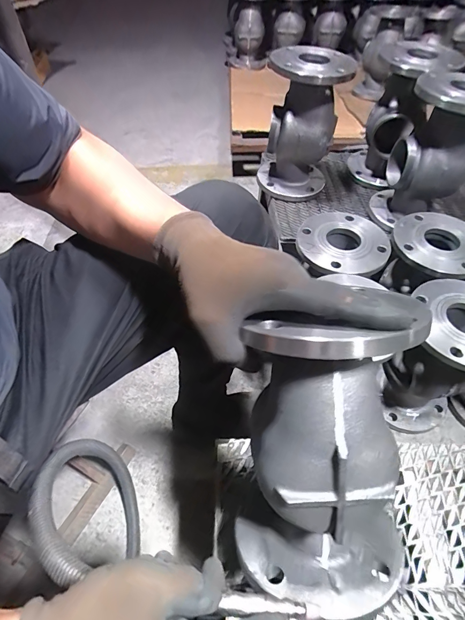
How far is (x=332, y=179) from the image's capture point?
92.8 cm

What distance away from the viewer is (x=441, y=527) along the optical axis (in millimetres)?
447

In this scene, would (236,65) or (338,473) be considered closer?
(338,473)

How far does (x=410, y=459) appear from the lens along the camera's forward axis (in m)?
0.49

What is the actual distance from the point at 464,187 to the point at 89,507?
116.7 centimetres

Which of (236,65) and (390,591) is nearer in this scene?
(390,591)

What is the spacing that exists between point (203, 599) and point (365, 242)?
608mm

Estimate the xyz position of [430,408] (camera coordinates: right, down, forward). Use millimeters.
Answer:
(421, 208, 732)

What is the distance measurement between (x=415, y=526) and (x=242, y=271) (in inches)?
16.93

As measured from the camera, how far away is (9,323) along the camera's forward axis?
0.36 m

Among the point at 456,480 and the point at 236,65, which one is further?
the point at 236,65

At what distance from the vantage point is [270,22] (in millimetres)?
1594

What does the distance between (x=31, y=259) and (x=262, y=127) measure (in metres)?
1.14

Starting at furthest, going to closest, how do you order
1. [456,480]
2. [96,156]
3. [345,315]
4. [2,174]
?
[456,480]
[96,156]
[2,174]
[345,315]

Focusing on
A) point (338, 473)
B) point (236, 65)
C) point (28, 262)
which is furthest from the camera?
point (236, 65)

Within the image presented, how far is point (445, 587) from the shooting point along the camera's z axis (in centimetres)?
41.2

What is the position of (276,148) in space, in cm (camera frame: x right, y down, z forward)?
(10.6, -39.2, 83.8)

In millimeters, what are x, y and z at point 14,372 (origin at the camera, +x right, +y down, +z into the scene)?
(-217, 63, 344)

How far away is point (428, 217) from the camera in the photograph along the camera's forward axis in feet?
2.39

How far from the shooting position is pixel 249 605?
11.03 inches

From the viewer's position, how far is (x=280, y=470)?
0.965ft

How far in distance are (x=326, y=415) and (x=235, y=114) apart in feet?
4.86

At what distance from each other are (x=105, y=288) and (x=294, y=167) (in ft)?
2.10
